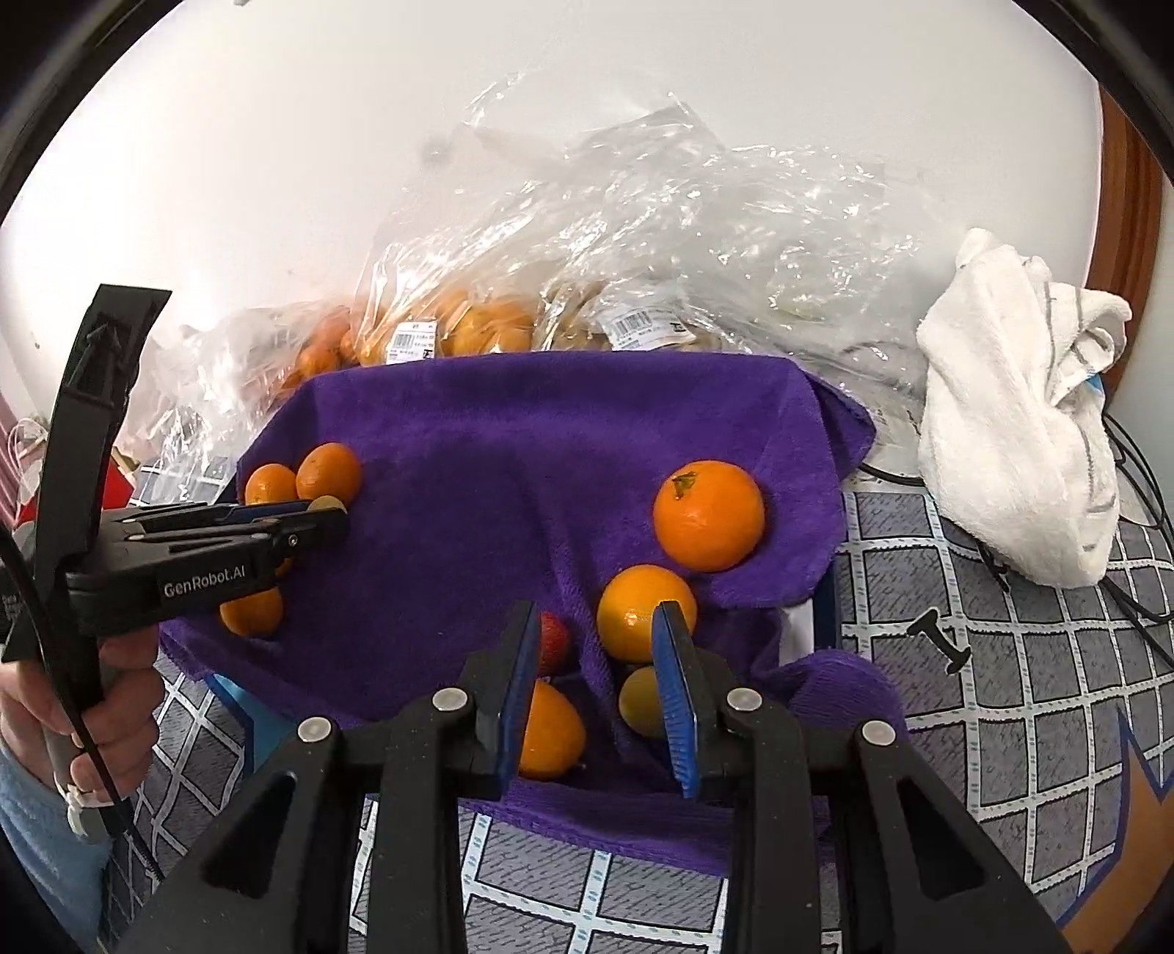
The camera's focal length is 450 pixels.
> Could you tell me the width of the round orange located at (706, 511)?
41 millimeters
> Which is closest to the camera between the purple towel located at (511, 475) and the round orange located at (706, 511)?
The round orange
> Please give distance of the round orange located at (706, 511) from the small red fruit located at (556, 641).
69 millimeters
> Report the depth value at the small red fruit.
151 millimeters
